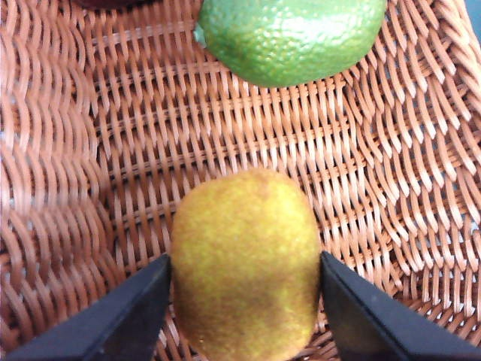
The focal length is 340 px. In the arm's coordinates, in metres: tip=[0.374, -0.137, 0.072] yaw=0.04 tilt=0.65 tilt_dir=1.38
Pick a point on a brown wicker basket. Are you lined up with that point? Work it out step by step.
Brown wicker basket: at (121, 114)
Going straight down, the gripper lands at: (248, 263)
Gap right in the picture: about -0.055 m
Gap up in the picture: about 0.068 m
Picture right, in the arm's axes = (cos(yaw), sin(yaw)) = (cos(0.04), sin(0.04)) = (0.999, 0.040)
Picture up, in the arm's axes = (-sin(yaw), cos(yaw)) = (-0.040, 0.999)
Move = gap right * picture right + gap up * picture up = -0.055 * (0.999, 0.040) + 0.068 * (-0.040, 0.999) = (-0.058, 0.066) m
Target = tip + move = (0.374, -0.137) + (-0.058, 0.066) = (0.316, -0.071) m
Length of the move = sqrt((-0.058)^2 + 0.066^2) = 0.088 m
Lined up (within 0.02 m)? 0.088 >= 0.02, so no
